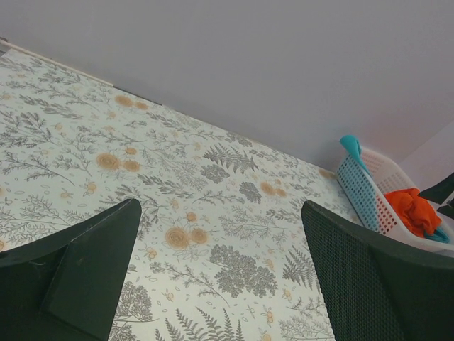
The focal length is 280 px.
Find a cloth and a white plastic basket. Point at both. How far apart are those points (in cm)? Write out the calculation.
Cloth: at (416, 213), depth: about 74.8 cm
White plastic basket: at (364, 191), depth: about 75.1 cm
Offset across the image: about 15.3 cm
Depth offset = 75.1 - 74.8 = 0.3 cm
Straight-line distance = sqrt(offset across the image^2 + depth offset^2) = sqrt(15.3^2 + 0.3^2) = 15.3 cm
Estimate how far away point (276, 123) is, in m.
0.790
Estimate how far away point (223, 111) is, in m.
0.751
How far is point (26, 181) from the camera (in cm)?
38.8
